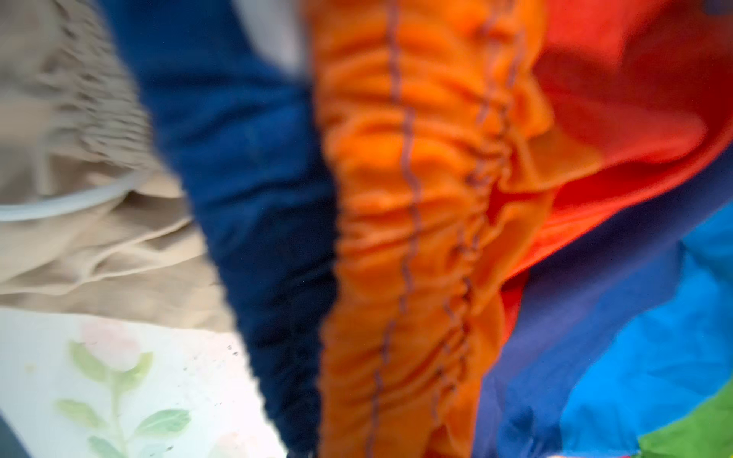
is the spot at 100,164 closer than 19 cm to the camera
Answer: Yes
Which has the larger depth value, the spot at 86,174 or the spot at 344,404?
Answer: The spot at 86,174
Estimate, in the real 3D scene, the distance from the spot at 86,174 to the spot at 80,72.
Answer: 3.6 cm
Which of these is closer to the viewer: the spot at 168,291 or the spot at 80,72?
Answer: The spot at 80,72
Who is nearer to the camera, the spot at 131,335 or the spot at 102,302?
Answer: The spot at 102,302
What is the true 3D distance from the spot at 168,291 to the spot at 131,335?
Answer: 6.3 cm
